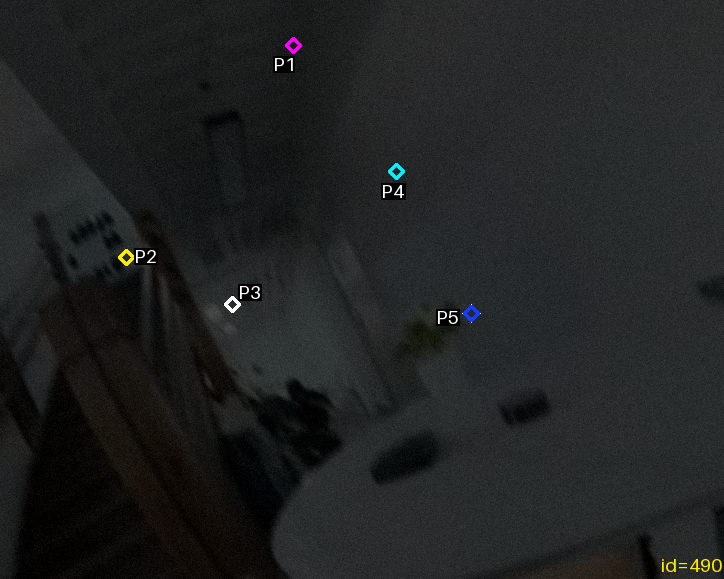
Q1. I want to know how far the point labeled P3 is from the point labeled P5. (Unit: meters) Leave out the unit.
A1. 3.03

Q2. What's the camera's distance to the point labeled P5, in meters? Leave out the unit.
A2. 1.98

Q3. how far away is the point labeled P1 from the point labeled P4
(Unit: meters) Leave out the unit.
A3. 1.10

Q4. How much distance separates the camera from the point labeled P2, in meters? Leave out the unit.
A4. 5.87

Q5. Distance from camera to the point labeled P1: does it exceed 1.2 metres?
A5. yes

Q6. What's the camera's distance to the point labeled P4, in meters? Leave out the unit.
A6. 2.17

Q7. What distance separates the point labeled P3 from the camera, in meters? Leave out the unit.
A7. 4.38

